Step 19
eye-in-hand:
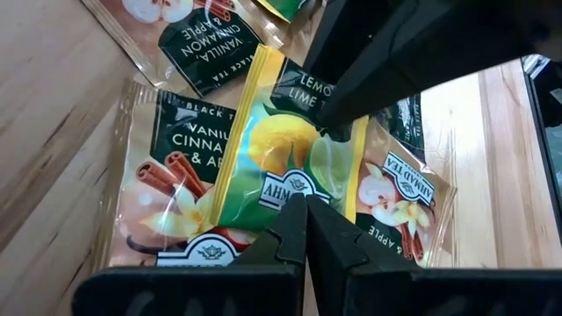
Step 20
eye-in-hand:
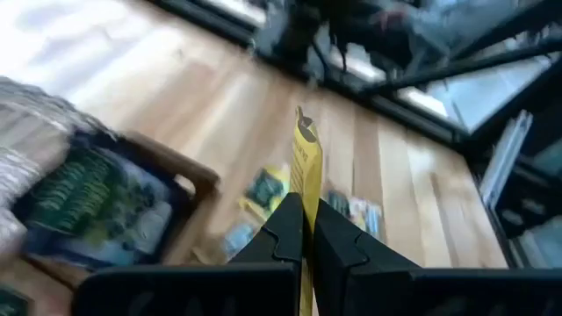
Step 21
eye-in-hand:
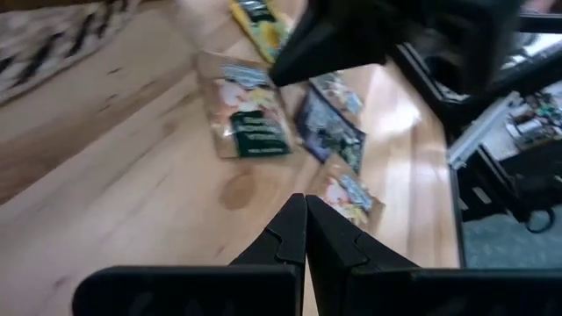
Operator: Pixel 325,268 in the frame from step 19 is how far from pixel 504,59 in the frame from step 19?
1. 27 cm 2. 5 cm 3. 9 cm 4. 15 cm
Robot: 3. 9 cm
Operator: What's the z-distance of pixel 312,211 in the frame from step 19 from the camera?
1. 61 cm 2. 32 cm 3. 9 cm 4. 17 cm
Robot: 3. 9 cm
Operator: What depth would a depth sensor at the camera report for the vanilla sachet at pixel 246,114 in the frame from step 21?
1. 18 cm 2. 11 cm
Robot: 1. 18 cm
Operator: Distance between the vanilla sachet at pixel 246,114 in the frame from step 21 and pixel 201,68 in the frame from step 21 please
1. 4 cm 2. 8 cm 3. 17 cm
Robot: 1. 4 cm
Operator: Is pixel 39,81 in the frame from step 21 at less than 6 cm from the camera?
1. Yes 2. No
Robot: 2. No
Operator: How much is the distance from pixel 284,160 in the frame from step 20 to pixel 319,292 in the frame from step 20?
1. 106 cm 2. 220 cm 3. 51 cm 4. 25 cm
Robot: 4. 25 cm
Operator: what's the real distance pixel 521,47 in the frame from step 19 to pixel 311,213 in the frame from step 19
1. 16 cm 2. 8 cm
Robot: 2. 8 cm
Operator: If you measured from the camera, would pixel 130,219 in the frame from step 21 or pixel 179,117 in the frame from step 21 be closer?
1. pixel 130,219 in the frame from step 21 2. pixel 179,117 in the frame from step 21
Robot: 1. pixel 130,219 in the frame from step 21
